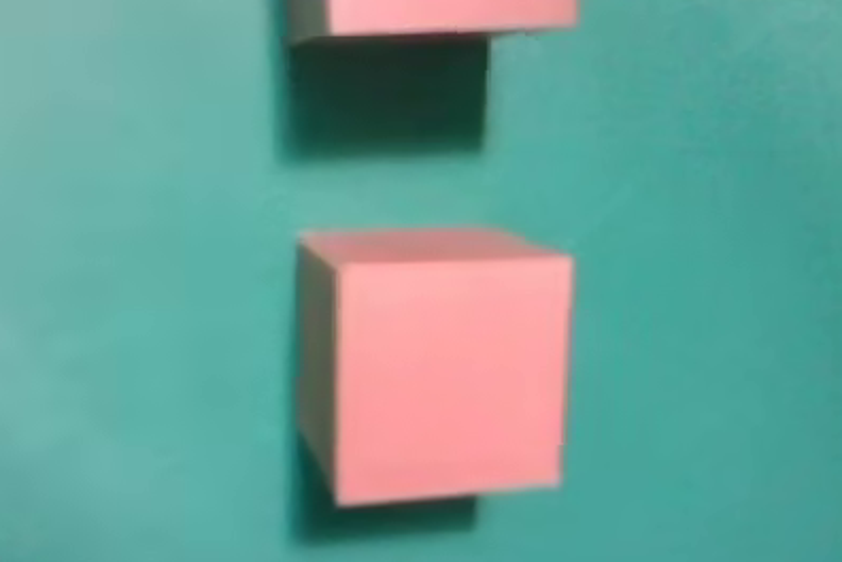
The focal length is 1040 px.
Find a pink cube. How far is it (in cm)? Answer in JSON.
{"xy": [434, 331], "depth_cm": 13.1}
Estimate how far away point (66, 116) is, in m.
0.142
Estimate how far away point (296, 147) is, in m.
0.150
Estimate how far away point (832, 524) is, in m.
0.189
